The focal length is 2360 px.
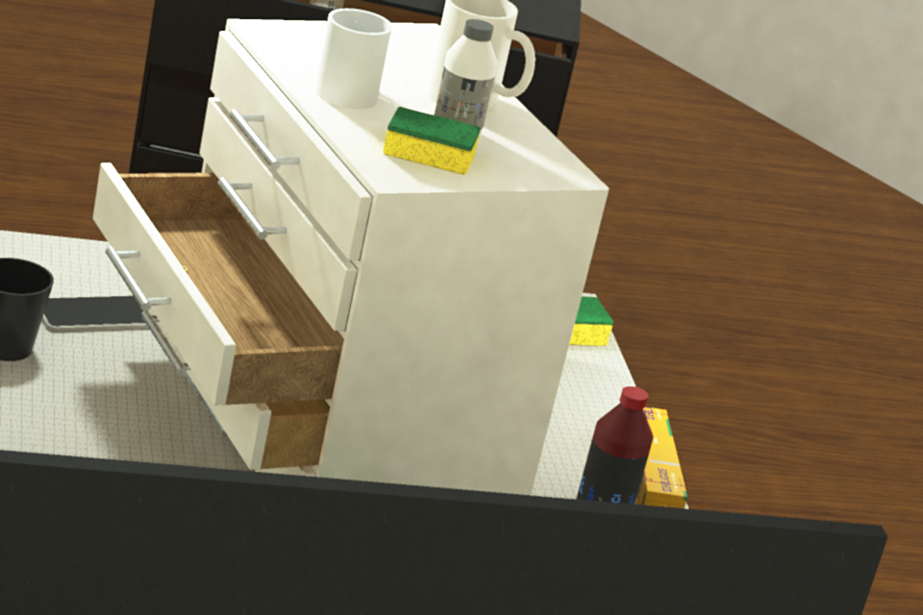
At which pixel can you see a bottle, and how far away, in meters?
[468,76], 2.459 meters

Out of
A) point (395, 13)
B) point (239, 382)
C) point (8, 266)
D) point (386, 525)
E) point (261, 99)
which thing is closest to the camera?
point (386, 525)

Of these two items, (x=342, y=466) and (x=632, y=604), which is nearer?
(x=632, y=604)

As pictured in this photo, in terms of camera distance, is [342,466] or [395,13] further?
[395,13]

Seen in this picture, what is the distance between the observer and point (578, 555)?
2.190 metres

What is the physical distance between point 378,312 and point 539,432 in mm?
281

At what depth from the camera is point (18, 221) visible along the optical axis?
4581 mm

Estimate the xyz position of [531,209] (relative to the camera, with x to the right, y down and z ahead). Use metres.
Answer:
(0.072, -0.101, 2.436)

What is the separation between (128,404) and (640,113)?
125.92 inches

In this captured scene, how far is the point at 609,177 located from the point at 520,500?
10.647 feet

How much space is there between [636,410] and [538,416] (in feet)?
0.389

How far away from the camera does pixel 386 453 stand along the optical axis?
2517mm

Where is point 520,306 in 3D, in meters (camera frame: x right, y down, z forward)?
(0.062, -0.002, 2.495)

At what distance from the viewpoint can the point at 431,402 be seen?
250.8 centimetres

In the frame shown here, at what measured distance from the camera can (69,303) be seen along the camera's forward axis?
2.873 metres

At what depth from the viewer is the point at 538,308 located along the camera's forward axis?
2508mm

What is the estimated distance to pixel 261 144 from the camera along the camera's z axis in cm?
248.9

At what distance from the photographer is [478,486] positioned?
259.8 cm
